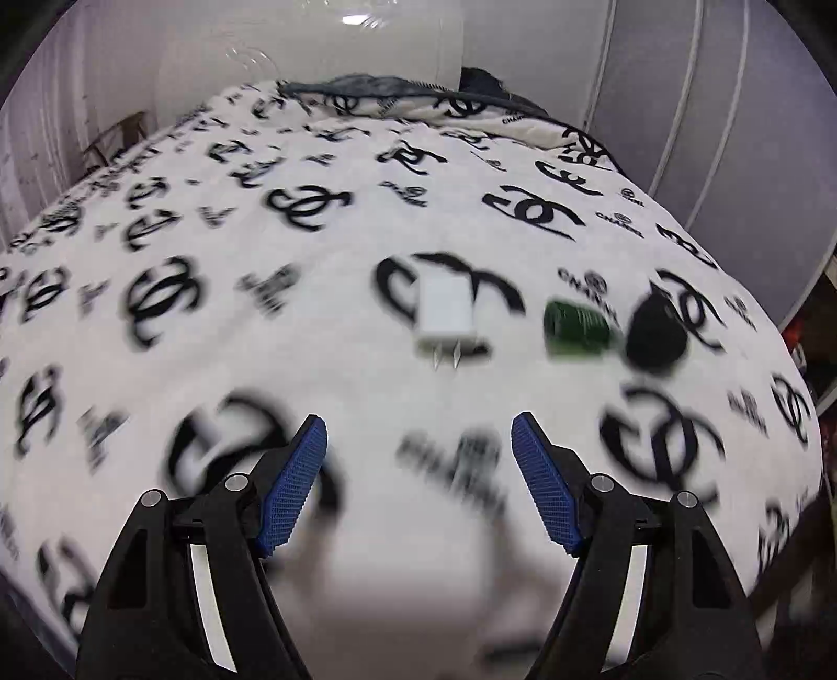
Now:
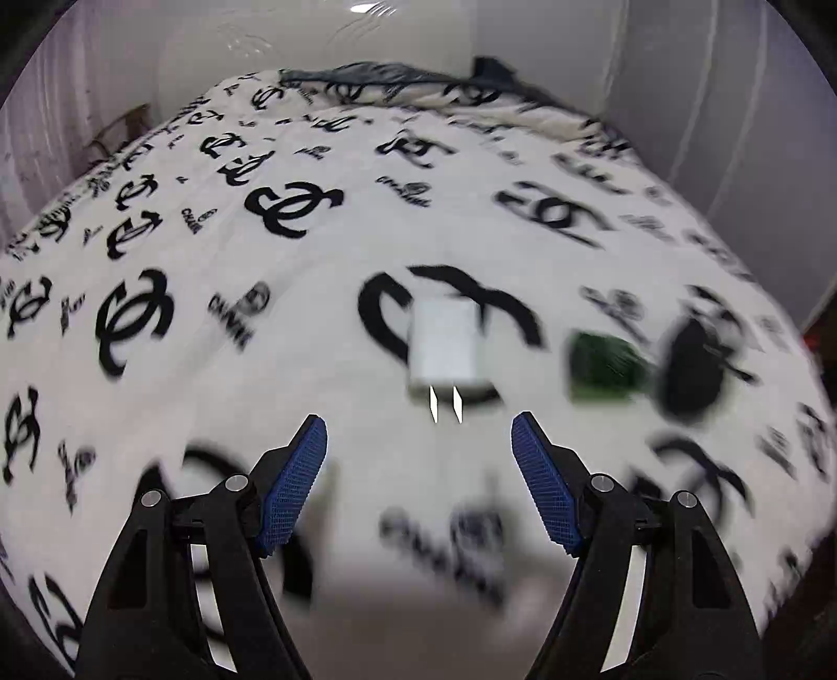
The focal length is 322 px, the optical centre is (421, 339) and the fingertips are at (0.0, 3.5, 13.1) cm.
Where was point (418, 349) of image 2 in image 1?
[423, 315]
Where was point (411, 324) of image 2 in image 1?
[417, 296]
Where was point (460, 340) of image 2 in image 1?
[457, 308]
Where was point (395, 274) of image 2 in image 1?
[402, 258]
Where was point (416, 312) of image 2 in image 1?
[421, 287]
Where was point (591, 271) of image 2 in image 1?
[566, 257]
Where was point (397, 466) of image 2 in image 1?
[410, 403]
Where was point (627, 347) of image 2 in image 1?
[597, 315]
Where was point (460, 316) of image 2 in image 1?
[456, 289]
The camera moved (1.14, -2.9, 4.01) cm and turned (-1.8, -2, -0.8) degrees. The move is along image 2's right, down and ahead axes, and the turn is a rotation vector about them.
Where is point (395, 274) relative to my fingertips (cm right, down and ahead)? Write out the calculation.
In image 1: (402, 258)
Lens distortion: small
With the camera's turn undone = (402, 258) rotated by (1.8, 2, 0.8) degrees = (414, 247)
Parallax in y = 247 - 274 = -27 px
Pixels from centre = 247 - 339 = -92 px
Depth = (focal length * move down - pixels from centre * move ahead) / parallax = (322 * (-2.9) - (-92) * 4.01) / (-27) = (-933.8 - (-368.92)) / (-27) = -564.88 / (-27) = 20.9 cm
Right of the camera = (x - centre x) * depth / focal length = (395 - 421) * 20.9 / 322 = -1.7 cm
Down from the camera = (y - centre y) * depth / focal length = (274 - 339) * 20.9 / 322 = -4.2 cm
From the fingertips = (right, down, depth) - fingertips = (-1.7, -4.2, 20.9) - (0.0, 3.5, 13.1) = (-1.7, -7.7, 7.8) cm
Between the fingers? no
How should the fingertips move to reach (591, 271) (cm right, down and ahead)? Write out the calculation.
In image 1: (566, 257)
Lens distortion: significant, but it mostly cancels in the depth
With the camera's turn undone = (566, 257) rotated by (1.8, 2, 0.8) degrees = (582, 247)
Parallax in y = 247 - 271 = -24 px
Pixels from centre = 247 - 339 = -92 px
Depth = (focal length * move down - pixels from centre * move ahead) / parallax = (322 * (-2.9) - (-92) * 4.01) / (-24) = (-933.8 - (-368.92)) / (-24) = -564.88 / (-24) = 23.5 cm
Right of the camera: about 14.0 cm
Down from the camera: about -5.6 cm
From the fingertips = (right, down, depth) - fingertips = (14.0, -5.6, 23.5) - (0.0, 3.5, 13.1) = (14.0, -9.1, 10.4) cm
Between the fingers? no
